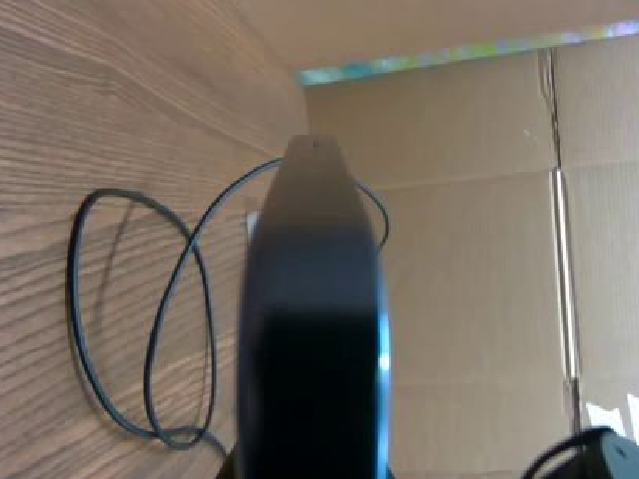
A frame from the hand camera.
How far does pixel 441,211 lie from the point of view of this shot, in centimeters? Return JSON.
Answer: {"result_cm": 95.6}
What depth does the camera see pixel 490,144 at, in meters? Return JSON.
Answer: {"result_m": 0.933}
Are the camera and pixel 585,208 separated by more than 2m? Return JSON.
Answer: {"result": false}
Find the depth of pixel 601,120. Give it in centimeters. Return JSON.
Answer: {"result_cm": 89.6}
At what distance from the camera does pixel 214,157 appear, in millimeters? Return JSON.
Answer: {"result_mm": 518}
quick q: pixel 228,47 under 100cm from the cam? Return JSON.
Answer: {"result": true}
